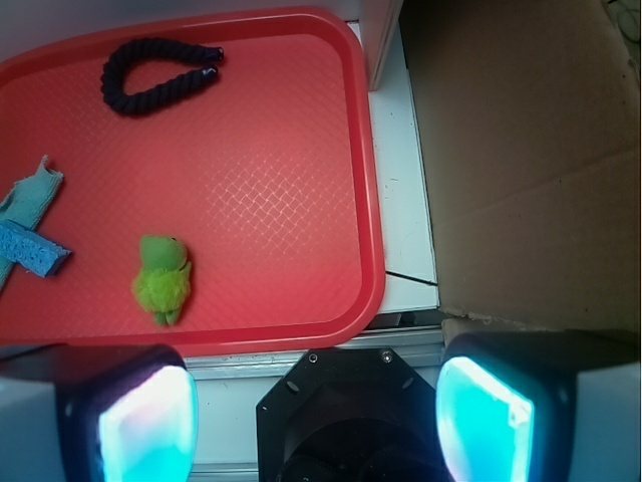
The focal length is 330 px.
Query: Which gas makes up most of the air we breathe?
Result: Nitrogen
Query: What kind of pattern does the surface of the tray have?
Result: It has a fine crisscross, diamond-like texture.
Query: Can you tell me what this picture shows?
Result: A robot gripper's view looks down on a red tray holding a dark twisted rope, a small fuzzy green toy, a blue sponge and a teal cloth, with cardboard off to the right.
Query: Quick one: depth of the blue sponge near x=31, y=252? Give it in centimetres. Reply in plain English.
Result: Its depth is about 27.4 centimeters.
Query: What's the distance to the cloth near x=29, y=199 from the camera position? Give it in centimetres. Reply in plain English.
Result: It's about 28.9 centimeters away.
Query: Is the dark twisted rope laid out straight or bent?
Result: Bent into a U shape
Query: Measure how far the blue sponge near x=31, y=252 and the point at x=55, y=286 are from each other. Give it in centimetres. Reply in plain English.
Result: Looks like 3.7 centimeters.
